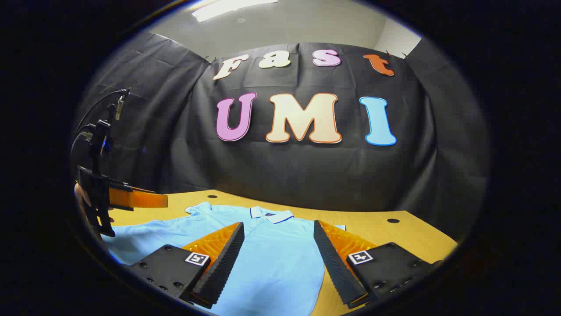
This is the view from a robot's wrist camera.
Between the surface at x=195, y=96 and the collar at x=271, y=215, the one lying at greater depth is the surface at x=195, y=96.
Measured in 3D, the distance from the shirt at x=271, y=263 to the collar at x=271, y=215 is 0.28 meters.
Weighing the shirt at x=271, y=263 against the surface at x=376, y=233 for camera distance, the nearer is the shirt at x=271, y=263.
In the comparison between the surface at x=349, y=139 and the surface at x=273, y=182, the closer to the camera is the surface at x=349, y=139.
The depth of the surface at x=163, y=131 is 0.68 meters.
The distance between the lens and the surface at x=234, y=86 is 0.76 meters.
The surface at x=264, y=210 appears at a camera distance of 0.53 meters.
